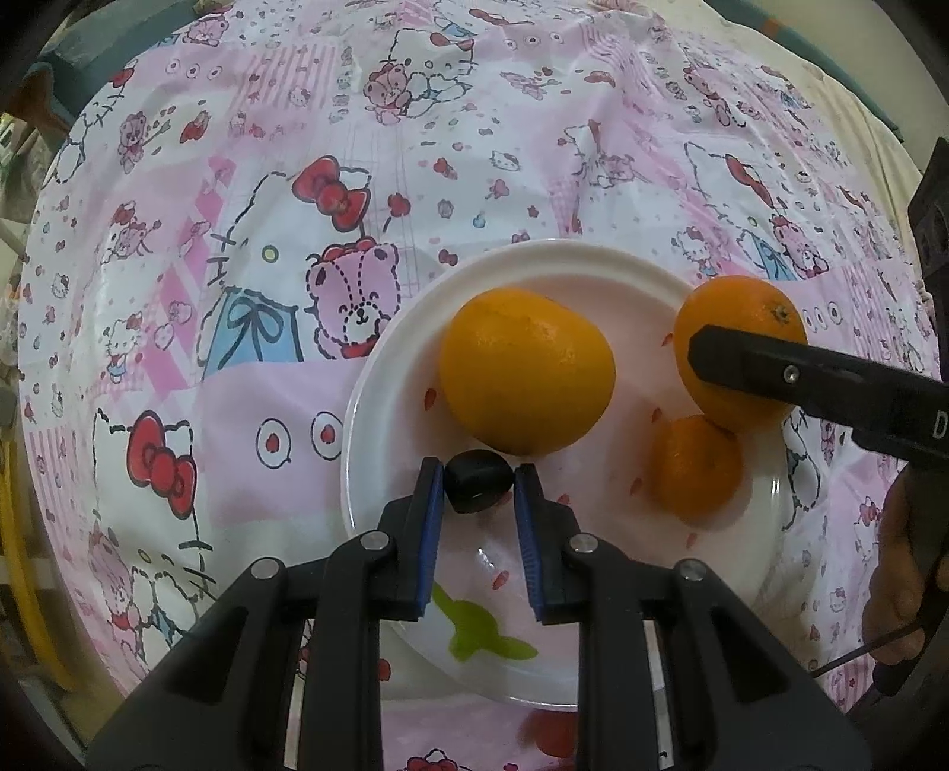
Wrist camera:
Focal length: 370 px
1. For a person facing the camera, which one is on their right, the smaller orange located at (697,467) or the large orange located at (525,370)?
the large orange
2. Of the two upright gridlines in a rule-of-thirds overlay, which one, left or right, is closer to the white plate located at (630,298)?
right
3. To shift the view from the large orange located at (525,370) toward the smaller orange located at (697,467), should the camera pan right or left?
right
